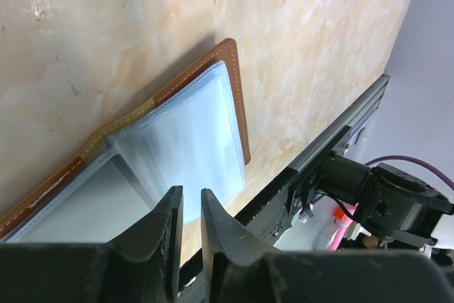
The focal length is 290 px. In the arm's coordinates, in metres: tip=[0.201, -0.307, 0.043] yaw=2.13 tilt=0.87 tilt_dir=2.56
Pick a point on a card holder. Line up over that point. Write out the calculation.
Card holder: at (16, 217)
Spot straight below the gripper: (164, 181)
Offset right in the picture ≈ -0.071 m
Offset up in the picture ≈ 0.016 m (measured parallel to the ground, though from here the point appears below the landing spot)
Picture right, in the arm's axes = (cos(yaw), sin(yaw)) = (cos(2.13), sin(2.13)) = (-0.531, 0.848)
Picture up, in the arm's axes = (-sin(yaw), cos(yaw)) = (-0.848, -0.531)
Move = offset right * picture right + offset up * picture up = -0.071 * (-0.531, 0.848) + 0.016 * (-0.848, -0.531) = (0.024, -0.069) m
Goal = tip + move = (0.201, -0.307) + (0.024, -0.069) = (0.225, -0.376) m
Length of the move = sqrt(0.024^2 + (-0.069)^2) = 0.073 m
Lined up to begin with (within 0.02 m)? 0.073 >= 0.02, so no
